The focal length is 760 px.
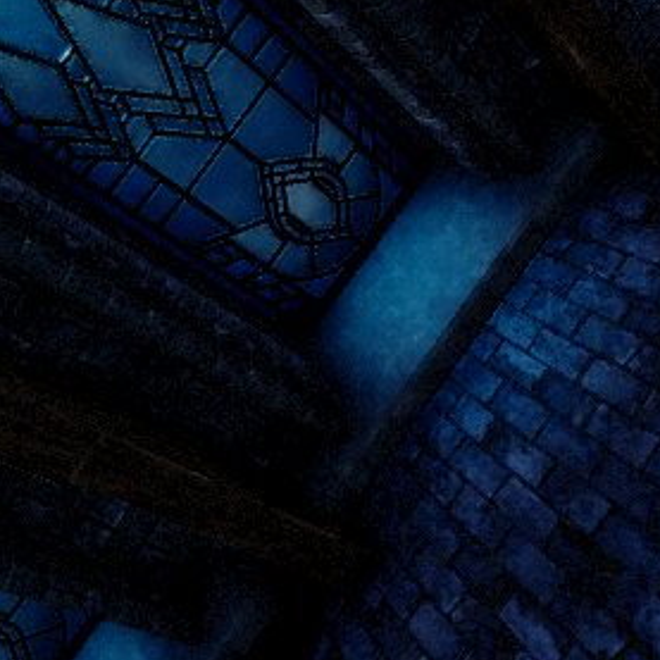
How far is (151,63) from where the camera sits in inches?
136

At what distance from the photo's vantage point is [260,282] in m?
4.20

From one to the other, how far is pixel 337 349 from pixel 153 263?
3.80 feet

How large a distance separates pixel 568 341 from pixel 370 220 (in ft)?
4.21

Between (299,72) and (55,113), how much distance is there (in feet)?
3.98

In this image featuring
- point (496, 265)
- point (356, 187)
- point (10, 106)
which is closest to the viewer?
point (10, 106)

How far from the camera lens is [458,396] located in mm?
4474

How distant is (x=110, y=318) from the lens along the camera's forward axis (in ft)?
10.5

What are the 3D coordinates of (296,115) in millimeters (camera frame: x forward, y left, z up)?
(3889, 175, 1146)

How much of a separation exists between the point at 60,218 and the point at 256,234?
1192mm

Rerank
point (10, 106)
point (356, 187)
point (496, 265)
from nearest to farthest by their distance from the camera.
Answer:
point (10, 106)
point (496, 265)
point (356, 187)

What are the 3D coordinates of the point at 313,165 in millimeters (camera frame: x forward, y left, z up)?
(4052, 90, 915)

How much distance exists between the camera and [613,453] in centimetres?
368

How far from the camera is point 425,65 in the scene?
135 inches

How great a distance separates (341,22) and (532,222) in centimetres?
142

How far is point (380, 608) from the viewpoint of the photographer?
4.22 m

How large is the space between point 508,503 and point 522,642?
0.63m

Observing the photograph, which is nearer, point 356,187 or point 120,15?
point 120,15

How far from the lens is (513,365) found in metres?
4.30

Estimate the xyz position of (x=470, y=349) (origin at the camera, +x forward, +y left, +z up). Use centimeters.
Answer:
(457, -84, -8)

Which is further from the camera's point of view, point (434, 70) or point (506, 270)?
point (506, 270)

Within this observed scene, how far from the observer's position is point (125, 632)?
4.48 m

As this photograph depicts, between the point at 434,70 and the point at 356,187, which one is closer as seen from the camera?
the point at 434,70
